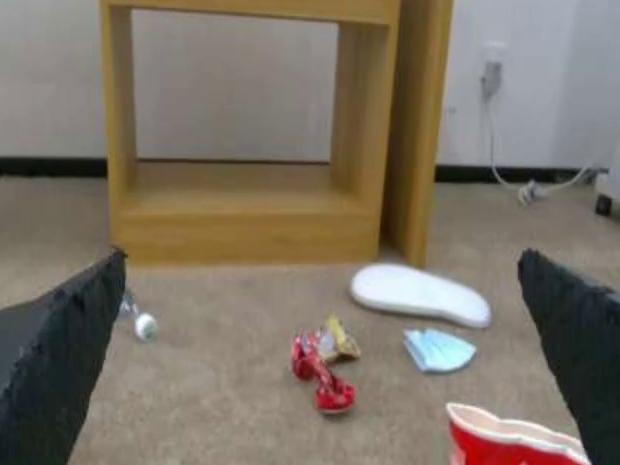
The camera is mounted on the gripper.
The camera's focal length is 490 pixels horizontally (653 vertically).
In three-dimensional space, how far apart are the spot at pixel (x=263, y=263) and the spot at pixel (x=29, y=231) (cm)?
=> 58.6 centimetres.
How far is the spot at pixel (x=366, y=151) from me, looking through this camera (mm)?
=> 1145 millimetres.
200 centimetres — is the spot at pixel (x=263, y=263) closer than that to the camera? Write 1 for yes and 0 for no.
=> 1
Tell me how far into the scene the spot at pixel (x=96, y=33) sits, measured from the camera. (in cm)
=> 147.9 centimetres.
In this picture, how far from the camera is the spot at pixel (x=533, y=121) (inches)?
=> 72.9 inches.
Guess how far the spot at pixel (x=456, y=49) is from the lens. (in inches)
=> 69.0 inches.
